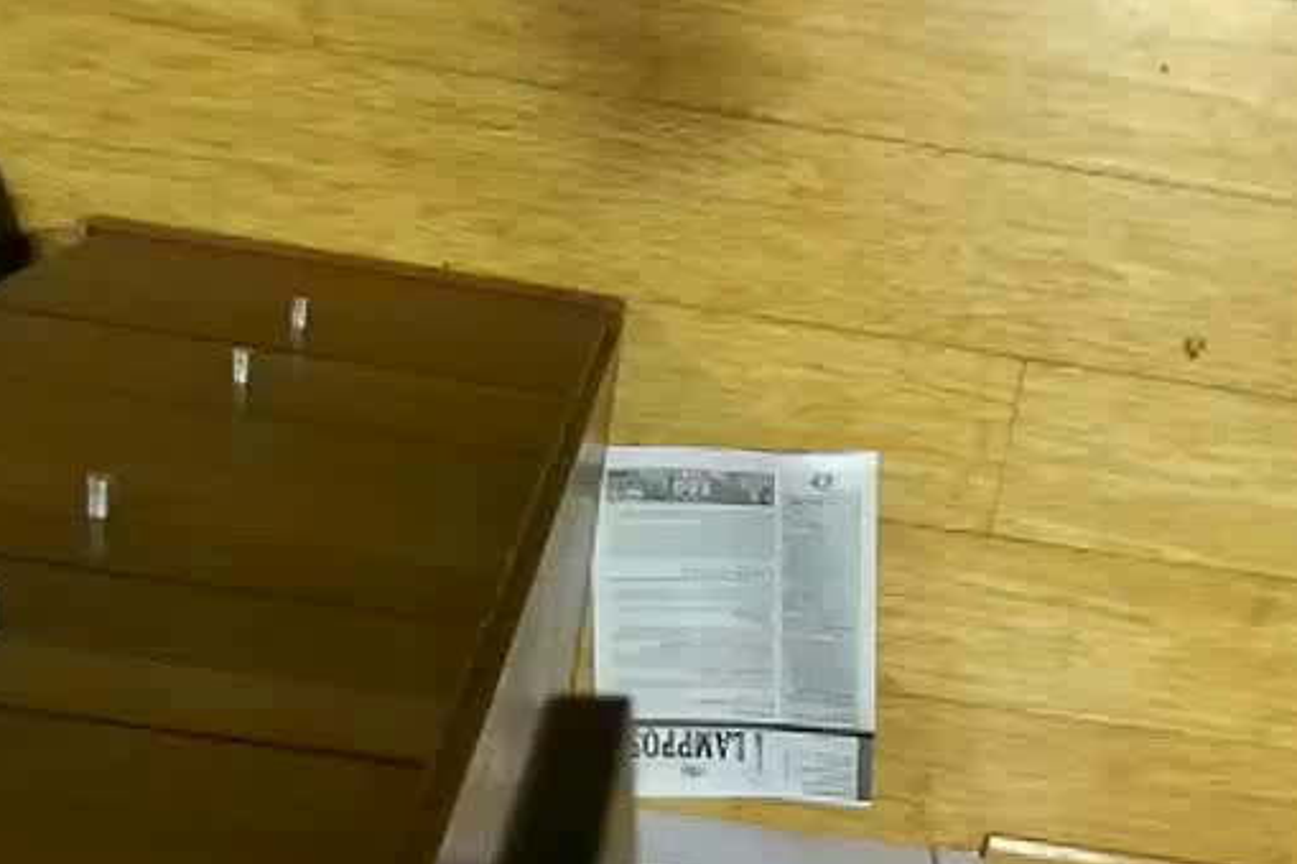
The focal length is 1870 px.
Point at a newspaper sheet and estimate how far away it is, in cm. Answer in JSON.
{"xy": [732, 556], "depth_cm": 139.3}
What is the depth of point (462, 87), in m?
1.280
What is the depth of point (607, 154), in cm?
129.6
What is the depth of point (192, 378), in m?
1.002
